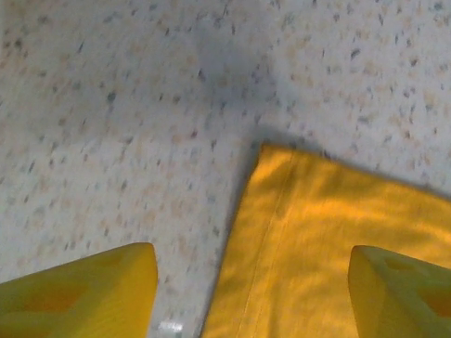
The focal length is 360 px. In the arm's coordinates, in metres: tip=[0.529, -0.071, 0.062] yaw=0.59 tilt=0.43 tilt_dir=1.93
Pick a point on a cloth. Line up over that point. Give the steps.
Cloth: at (307, 208)
Where the gripper would land: (240, 217)
Error right in the image ≈ 0.025 m
Error up in the image ≈ 0.004 m
Image right, in the arm's axes = (cos(yaw), sin(yaw)) = (cos(0.59), sin(0.59)) = (0.831, 0.556)
Image up, in the arm's axes = (-sin(yaw), cos(yaw)) = (-0.556, 0.831)
Move = error right × image right + error up × image up = 0.025 × (0.831, 0.556) + 0.004 × (-0.556, 0.831) = (0.019, 0.017) m
Goal = tip + move = (0.529, -0.071) + (0.019, 0.017) = (0.548, -0.054) m
Length of the move = √(0.019² + 0.017²) = 0.025 m
Lined up before the move (within 0.02 m)? 0.025 ≥ 0.02, so no
